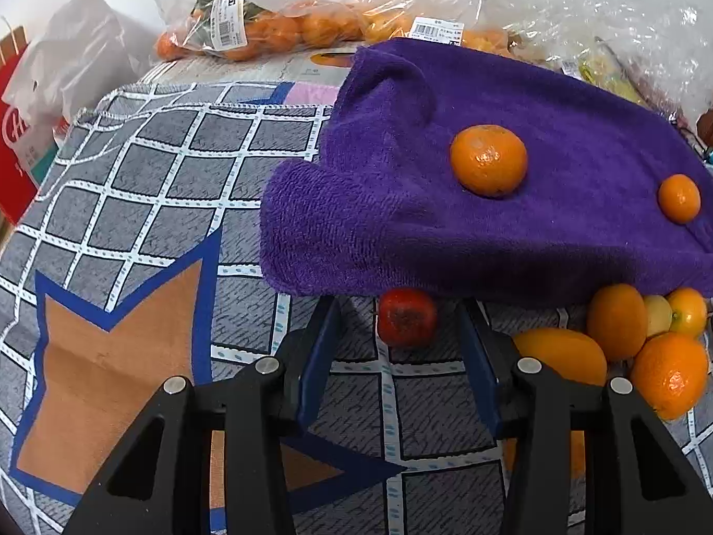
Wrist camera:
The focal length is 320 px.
Query: Trimming the picture strip by strip from its top, does the small red fruit located at (407, 316) survive longer than the orange located at (487, 156)?
Result: Yes
Query: Suppose a life-size photo of the small red fruit located at (407, 316) is scaled to the real-world size of the orange located at (487, 156). Does it get enlarged?
Result: Yes
